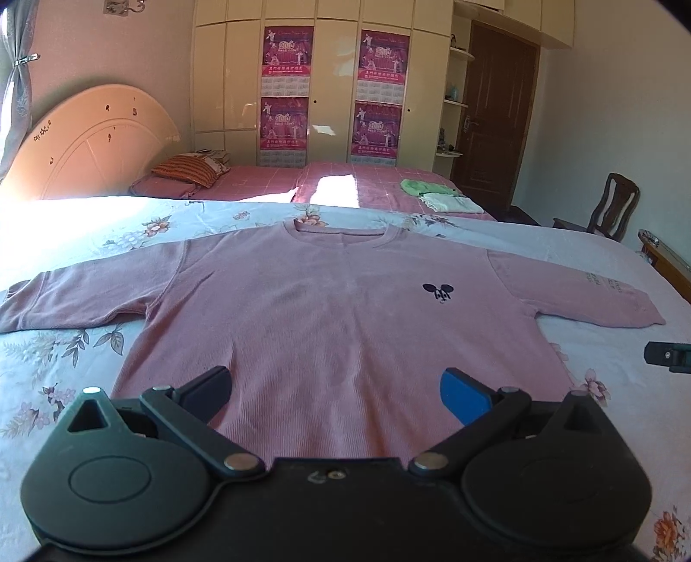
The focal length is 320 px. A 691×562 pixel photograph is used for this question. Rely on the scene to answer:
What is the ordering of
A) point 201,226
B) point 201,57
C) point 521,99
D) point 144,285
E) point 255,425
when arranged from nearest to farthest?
point 255,425 → point 144,285 → point 201,226 → point 201,57 → point 521,99

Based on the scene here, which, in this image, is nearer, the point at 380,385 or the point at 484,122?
the point at 380,385

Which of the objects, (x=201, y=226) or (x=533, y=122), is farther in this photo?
(x=533, y=122)

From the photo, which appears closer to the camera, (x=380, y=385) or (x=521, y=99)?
(x=380, y=385)

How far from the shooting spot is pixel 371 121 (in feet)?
7.581

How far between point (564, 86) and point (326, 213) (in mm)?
3159

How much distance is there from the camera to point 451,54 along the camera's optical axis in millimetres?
2055

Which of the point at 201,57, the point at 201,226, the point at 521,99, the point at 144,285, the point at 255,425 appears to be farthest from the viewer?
the point at 521,99

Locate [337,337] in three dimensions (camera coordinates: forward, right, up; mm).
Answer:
(344, -1, -46)

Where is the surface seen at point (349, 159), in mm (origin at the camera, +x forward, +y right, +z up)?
(2489, 92, 1107)

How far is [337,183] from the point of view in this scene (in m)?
1.606

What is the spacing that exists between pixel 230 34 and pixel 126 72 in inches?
40.11

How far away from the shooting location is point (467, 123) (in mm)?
2670

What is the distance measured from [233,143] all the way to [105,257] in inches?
90.00

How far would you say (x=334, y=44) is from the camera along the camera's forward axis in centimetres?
191.2

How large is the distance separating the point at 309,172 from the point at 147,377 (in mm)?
1765

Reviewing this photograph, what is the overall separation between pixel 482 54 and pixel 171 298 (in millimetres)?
3346

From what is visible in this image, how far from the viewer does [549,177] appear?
2.564 m

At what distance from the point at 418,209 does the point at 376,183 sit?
39.8cm

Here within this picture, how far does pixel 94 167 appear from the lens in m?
1.115

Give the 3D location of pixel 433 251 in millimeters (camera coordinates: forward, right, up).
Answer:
(515, 157, 71)

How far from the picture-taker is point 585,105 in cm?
181.4

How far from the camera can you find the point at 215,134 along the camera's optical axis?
7.484 feet
